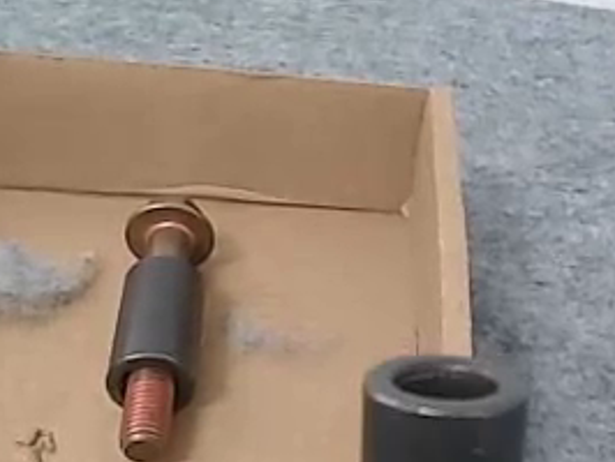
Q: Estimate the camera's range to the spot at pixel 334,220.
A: 14.1in
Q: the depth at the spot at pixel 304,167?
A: 14.1in
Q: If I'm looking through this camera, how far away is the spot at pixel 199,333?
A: 12.0in
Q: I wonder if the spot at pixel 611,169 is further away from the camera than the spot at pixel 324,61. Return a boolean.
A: false
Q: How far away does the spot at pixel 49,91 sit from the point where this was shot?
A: 13.9in
